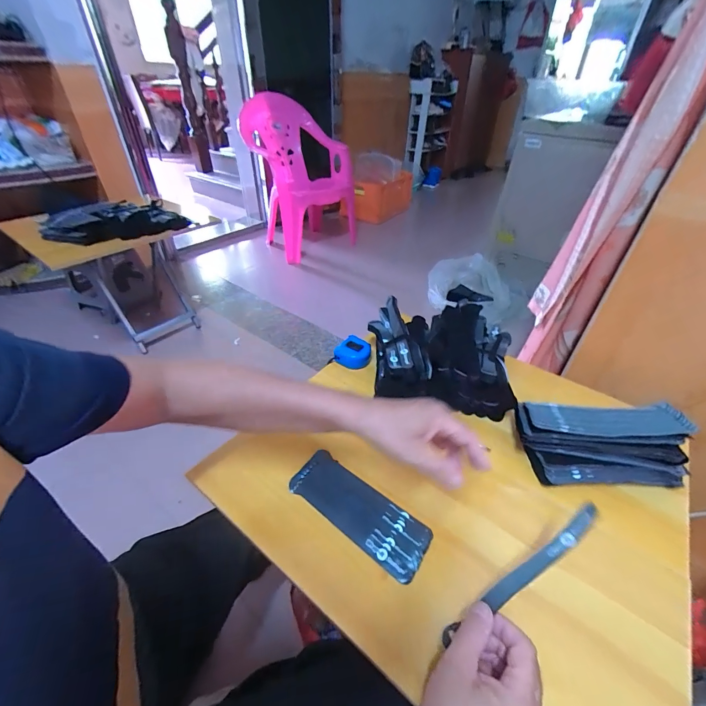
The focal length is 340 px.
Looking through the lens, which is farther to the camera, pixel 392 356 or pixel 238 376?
pixel 392 356

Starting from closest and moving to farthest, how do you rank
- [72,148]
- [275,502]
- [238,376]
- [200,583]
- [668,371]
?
[238,376]
[275,502]
[200,583]
[668,371]
[72,148]

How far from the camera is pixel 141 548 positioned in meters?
0.54

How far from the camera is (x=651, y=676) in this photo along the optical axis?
34.4 centimetres

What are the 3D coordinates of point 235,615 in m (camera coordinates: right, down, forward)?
(-0.256, 0.572, 0.746)

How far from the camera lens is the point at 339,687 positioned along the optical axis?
1.260 feet

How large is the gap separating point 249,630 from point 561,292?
3.416ft

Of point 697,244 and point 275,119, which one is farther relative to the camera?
point 275,119

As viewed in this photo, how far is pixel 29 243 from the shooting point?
1114 millimetres

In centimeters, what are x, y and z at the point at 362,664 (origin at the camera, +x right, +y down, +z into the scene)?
(1.1, 36.8, 40.5)

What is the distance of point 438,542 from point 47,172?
2.21 meters

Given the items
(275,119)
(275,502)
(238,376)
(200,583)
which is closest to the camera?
(238,376)

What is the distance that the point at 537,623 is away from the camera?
1.242 feet

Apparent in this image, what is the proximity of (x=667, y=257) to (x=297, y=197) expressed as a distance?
6.081 ft

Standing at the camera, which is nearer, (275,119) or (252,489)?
(252,489)

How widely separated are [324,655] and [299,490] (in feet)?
0.66

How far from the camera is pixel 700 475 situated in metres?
0.64

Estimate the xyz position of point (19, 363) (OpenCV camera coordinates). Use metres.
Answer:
(-0.259, 0.008, 0.266)

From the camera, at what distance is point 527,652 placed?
0.29 m

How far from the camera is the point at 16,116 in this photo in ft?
5.24

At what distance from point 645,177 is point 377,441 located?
2.354 feet

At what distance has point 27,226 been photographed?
1.14 meters

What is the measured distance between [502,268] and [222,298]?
158.4cm
